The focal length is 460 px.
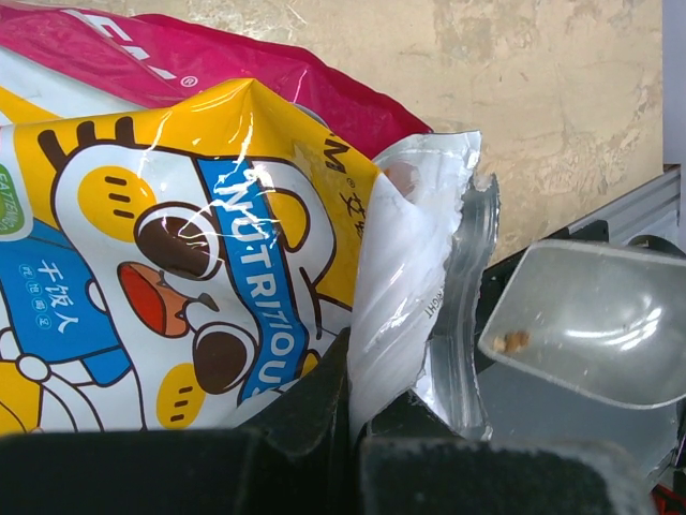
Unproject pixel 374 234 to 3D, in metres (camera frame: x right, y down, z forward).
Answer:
(0.007, -0.005, 0.097)

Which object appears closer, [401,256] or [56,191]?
[401,256]

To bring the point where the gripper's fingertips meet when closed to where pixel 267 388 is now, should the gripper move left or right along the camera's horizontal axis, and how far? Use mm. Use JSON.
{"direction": "left", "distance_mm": 30}

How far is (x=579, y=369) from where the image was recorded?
0.218 metres

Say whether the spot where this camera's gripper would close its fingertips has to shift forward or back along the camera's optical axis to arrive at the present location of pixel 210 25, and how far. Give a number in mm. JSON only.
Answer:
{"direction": "forward", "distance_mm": 181}

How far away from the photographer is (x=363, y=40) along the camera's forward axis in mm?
386

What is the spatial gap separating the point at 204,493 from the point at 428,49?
445 millimetres

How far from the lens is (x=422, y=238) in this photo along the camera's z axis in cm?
9.6

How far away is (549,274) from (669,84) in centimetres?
60.5

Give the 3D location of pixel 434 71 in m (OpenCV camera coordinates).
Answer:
(0.086, -0.173, 0.424)

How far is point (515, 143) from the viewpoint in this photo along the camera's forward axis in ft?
1.609

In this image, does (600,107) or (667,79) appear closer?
(600,107)

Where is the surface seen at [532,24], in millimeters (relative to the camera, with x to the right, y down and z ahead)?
(200, -247, 469)

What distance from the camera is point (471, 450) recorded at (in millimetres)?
32

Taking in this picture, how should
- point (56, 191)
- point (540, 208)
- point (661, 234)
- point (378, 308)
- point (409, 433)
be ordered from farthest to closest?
1. point (661, 234)
2. point (540, 208)
3. point (56, 191)
4. point (378, 308)
5. point (409, 433)

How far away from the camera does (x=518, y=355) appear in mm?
211

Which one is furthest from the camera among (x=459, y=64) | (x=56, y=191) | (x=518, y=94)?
(x=518, y=94)

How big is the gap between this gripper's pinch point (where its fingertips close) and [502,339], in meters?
0.090

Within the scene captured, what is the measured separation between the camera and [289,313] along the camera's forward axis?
142mm

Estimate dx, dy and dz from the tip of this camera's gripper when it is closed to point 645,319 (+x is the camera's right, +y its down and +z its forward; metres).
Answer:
(0.149, 0.006, 0.072)

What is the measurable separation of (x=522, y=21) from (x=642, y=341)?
378mm

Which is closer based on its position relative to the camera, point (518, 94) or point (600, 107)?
point (518, 94)

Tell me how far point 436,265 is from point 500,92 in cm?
43.4

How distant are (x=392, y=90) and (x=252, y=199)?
308 millimetres

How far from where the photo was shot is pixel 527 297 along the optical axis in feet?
0.682

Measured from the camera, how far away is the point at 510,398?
556mm

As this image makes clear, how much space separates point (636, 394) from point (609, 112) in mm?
468
